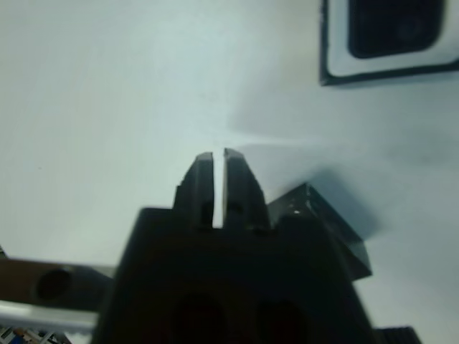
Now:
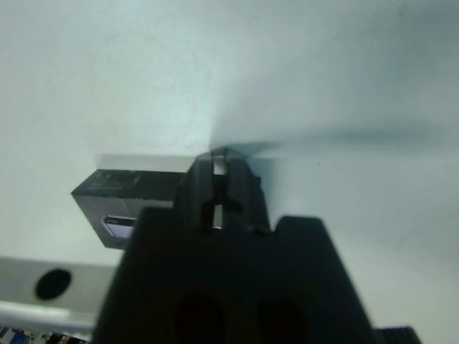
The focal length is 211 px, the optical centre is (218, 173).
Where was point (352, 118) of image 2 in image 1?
[442, 271]
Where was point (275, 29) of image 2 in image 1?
[398, 211]
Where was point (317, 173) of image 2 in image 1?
[407, 298]
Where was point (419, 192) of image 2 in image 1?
out of view
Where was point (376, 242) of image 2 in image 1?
out of view
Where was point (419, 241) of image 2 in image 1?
out of view
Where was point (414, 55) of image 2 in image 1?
out of view
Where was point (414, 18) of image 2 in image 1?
out of view
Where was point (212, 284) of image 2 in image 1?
on the gripper
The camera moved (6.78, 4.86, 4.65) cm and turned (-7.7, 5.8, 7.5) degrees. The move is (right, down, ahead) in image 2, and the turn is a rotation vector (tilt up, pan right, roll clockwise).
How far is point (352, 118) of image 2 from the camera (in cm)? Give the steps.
Match in image 1: (442, 271)
Lens distortion: too large to triangulate
Estimated depth ≈ 9.3 cm
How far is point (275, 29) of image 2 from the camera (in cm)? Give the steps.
Match in image 1: (398, 211)
Lens distortion: small
Without the rotation = (398, 211) rotated by (7.7, -5.8, -7.5) degrees = (364, 160)
Parallax in y = 160 − 29 = 131 px
Pixels from centre = 160 − 173 = -13 px
Depth = (focal length × move down − pixels from centre × move ahead) / parallax = (211 × 4.86 − (-13) × 4.65) / 131 = (1025.46 − (-60.45)) / 131 = 1085.91 / 131 = 8.3 cm
